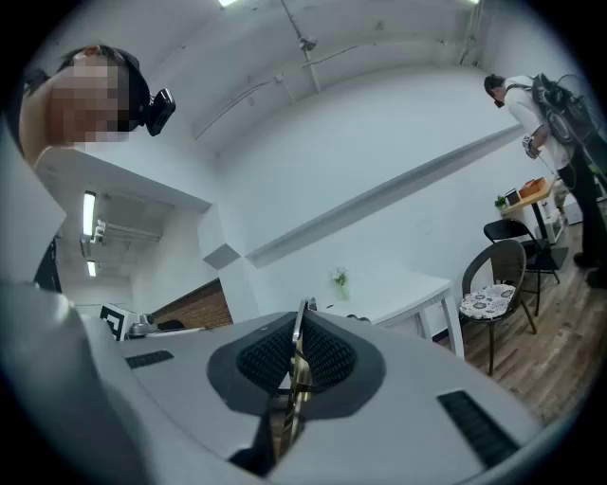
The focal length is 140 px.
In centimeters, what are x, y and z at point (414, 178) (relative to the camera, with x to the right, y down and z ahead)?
(107.8, -59.9, 110.3)

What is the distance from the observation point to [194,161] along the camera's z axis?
1.418m

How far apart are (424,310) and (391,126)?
5.696 feet

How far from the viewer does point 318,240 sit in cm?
134.6

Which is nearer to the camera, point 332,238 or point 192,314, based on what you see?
point 332,238

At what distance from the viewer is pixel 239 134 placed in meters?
1.736

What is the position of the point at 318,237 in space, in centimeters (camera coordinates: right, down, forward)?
(14.6, -3.2, 134.9)

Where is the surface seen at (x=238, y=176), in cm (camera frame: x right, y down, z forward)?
(-80.3, -80.1, 161.0)

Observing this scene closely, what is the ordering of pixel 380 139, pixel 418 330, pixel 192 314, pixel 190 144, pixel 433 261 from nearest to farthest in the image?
pixel 418 330 → pixel 433 261 → pixel 380 139 → pixel 190 144 → pixel 192 314

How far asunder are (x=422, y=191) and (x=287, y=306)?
1.728 meters

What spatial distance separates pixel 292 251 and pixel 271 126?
166.3cm

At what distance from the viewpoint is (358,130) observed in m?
1.185

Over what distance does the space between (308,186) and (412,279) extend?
124.4 cm

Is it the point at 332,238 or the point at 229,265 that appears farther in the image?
the point at 229,265

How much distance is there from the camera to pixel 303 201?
1272 millimetres

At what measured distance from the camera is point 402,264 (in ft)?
3.537

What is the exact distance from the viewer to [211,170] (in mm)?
1656

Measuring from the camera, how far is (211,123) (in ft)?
4.609

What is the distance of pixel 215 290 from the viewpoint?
1.742 metres

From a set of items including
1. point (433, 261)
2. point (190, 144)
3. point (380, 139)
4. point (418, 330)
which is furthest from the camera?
point (190, 144)

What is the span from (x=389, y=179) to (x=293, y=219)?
2.972 feet

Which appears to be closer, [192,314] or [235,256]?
[235,256]

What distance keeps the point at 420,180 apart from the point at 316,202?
105.2cm
